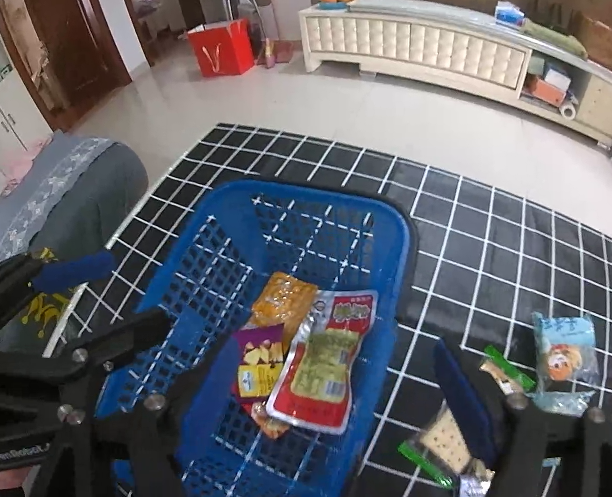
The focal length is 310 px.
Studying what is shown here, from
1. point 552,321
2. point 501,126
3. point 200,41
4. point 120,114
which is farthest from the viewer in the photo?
point 120,114

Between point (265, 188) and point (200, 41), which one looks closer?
point (265, 188)

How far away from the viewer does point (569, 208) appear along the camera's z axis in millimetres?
807

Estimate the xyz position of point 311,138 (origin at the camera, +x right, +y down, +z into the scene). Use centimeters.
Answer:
(0.6, -17.9, 47.7)

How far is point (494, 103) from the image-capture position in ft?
3.831

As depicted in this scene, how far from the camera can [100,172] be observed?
2.000 ft

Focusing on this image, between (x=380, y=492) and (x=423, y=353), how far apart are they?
144 millimetres

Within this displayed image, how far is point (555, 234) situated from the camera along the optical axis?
1.023 feet

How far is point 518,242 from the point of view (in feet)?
1.041

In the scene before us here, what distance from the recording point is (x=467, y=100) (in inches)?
47.13

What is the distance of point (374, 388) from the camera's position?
0.500 ft

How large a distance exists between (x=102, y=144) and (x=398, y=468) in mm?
916

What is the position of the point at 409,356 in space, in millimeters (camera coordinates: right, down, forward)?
(99, 106, 273)

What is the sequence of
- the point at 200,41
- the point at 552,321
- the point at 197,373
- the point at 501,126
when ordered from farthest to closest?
the point at 200,41 > the point at 501,126 > the point at 552,321 > the point at 197,373

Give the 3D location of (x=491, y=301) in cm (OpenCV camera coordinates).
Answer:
(20.0, 5.7, 28.6)

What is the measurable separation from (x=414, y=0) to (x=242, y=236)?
1.616 m

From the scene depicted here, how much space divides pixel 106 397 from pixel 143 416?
15.6 centimetres

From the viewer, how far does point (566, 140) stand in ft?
3.241

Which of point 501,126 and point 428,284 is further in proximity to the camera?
point 501,126

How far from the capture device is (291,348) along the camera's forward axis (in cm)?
28.5

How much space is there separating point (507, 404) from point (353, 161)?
408 mm

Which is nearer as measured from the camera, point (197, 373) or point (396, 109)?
point (197, 373)

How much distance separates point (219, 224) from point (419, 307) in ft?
0.703
